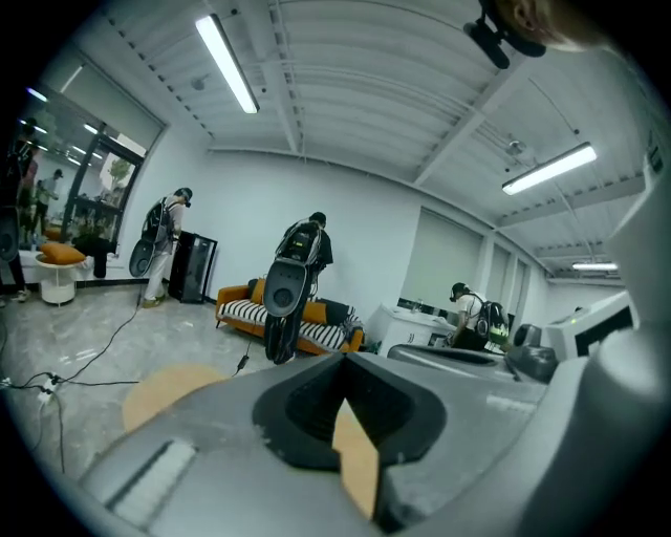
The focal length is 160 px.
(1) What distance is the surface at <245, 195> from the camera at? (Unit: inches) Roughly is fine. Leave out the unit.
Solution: 83
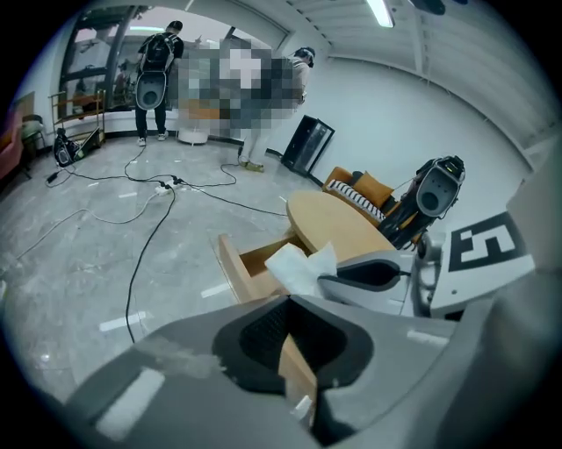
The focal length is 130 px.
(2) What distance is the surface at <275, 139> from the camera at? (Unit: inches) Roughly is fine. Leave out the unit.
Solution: 107
